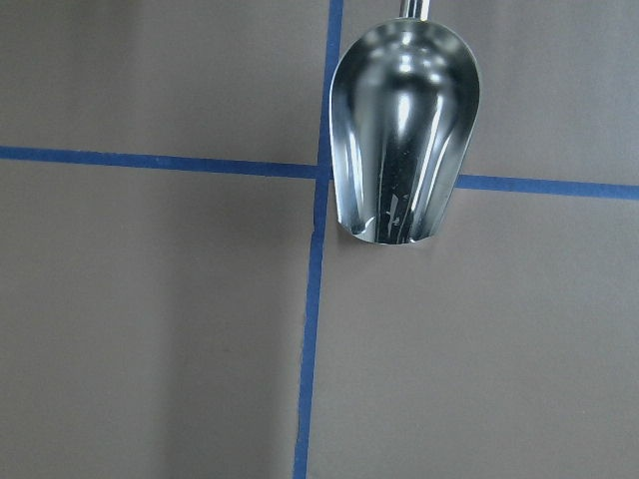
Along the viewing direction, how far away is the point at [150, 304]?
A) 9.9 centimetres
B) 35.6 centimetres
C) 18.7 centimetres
B)

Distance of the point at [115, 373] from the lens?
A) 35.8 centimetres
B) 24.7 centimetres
A)

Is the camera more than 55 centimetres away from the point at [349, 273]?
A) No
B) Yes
A)

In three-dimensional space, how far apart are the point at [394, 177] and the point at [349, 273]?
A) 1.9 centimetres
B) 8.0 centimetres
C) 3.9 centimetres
B)

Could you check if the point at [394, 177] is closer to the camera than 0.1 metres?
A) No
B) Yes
A)

